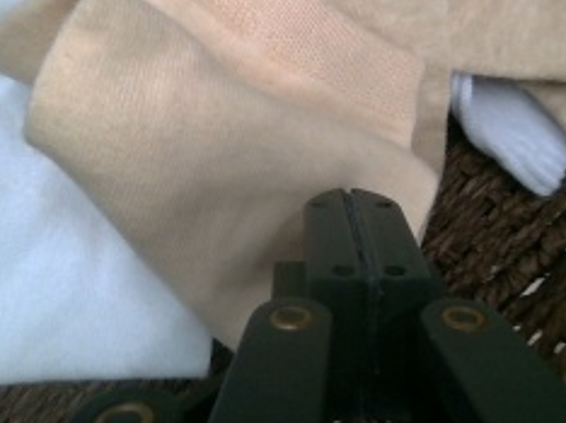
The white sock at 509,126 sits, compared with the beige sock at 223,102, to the right in the photo.
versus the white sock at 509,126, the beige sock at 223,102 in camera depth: closer
